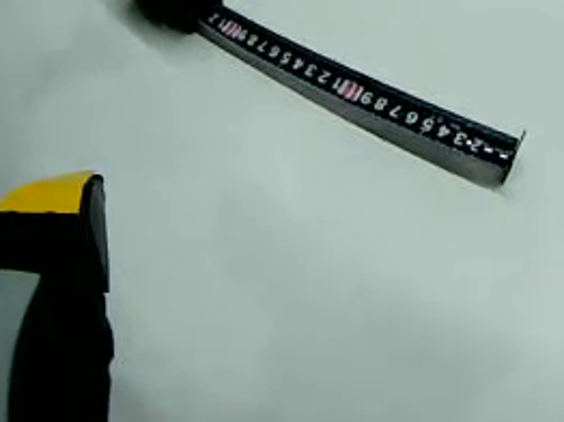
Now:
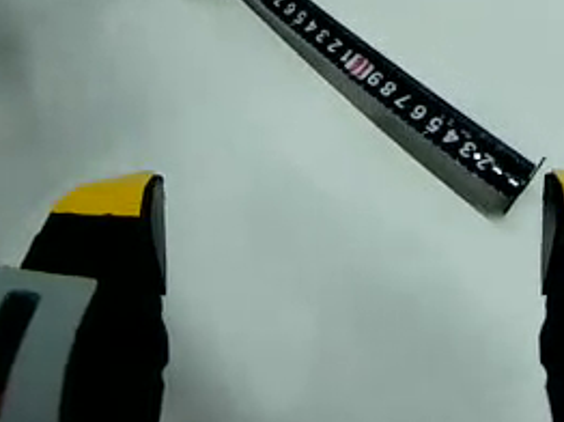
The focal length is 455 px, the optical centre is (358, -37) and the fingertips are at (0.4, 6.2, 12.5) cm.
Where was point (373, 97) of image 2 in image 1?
[370, 113]
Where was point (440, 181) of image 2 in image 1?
[439, 168]
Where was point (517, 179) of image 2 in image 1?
[506, 153]
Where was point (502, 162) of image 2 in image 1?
[491, 142]
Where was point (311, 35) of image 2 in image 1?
[300, 71]
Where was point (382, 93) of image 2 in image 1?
[376, 108]
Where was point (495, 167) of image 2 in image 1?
[486, 147]
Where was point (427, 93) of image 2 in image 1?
[414, 101]
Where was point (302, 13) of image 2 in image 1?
[287, 54]
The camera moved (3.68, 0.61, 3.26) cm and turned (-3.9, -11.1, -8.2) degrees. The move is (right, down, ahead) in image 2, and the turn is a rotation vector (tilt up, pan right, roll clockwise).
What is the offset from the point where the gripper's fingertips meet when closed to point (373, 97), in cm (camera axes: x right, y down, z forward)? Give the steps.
Match in image 1: (370, 113)
Lens distortion: small
Without the rotation = (370, 113) rotated by (3.9, 11.1, 8.2) degrees = (439, 88)
Shift in x = 439 - 373 = 66 px
Pixels from centre = 439 - 358 = 81 px
Depth = (focal length * move right - pixels from centre * move ahead) / shift = (455 * 3.68 - 81 * 3.26) / 66 = (1674.4 - 264.06) / 66 = 1410.34 / 66 = 21.4 cm
Right of the camera: about 0.7 cm
Down from the camera: about 6.5 cm
Offset = (right, down, depth) - fingertips = (0.7, 6.5, 21.4) - (0.4, 6.2, 12.5) = (0.3, 0.3, 8.9) cm
Is that point where the fingertips would close? no
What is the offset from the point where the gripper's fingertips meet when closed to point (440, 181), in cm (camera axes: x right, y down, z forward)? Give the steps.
Match in image 1: (439, 168)
Lens distortion: large, but it mostly cancels out here
Without the rotation = (439, 168) rotated by (3.9, 11.1, 8.2) degrees = (501, 156)
Shift in x = 501 - 440 = 61 px
Pixels from centre = 501 - 358 = 143 px
Depth = (focal length * move right - pixels from centre * move ahead) / shift = (455 * 3.68 - 143 * 3.26) / 61 = (1674.4 - 466.18) / 61 = 1208.22 / 61 = 19.8 cm
Right of the camera: about 3.9 cm
Down from the camera: about 10.5 cm
Offset = (right, down, depth) - fingertips = (3.9, 10.5, 19.8) - (0.4, 6.2, 12.5) = (3.5, 4.3, 7.3) cm
Is that point where the fingertips would close? no
